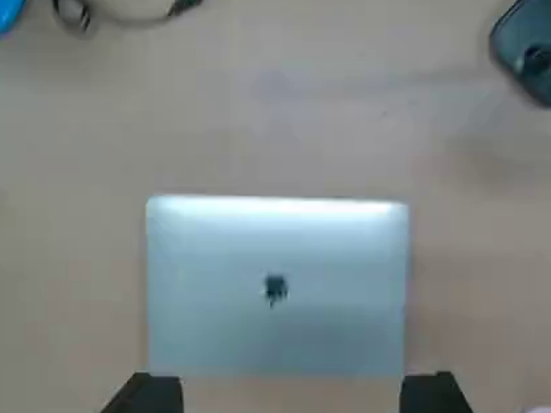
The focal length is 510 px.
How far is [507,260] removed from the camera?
0.583 meters

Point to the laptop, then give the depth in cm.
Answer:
(277, 285), 60.5 cm

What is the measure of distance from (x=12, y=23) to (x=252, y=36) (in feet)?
0.892

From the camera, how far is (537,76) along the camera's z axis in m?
0.543

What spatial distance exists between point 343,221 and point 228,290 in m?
0.159

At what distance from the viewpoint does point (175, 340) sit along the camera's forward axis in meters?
0.629

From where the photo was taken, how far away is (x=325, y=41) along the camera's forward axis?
0.580 meters

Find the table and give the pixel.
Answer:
(282, 138)

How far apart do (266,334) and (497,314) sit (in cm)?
27.9

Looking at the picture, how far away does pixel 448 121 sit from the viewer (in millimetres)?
575

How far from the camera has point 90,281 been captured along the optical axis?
0.637m

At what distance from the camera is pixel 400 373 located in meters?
0.605

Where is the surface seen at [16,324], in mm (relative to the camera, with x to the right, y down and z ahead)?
(-314, 145, 652)

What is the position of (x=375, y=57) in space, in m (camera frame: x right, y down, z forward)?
(0.114, -0.169, 0.576)

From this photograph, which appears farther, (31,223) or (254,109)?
(31,223)

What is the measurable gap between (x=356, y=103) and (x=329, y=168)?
0.264ft

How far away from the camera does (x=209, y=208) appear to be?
0.605m

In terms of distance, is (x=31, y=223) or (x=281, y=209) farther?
(x=31, y=223)
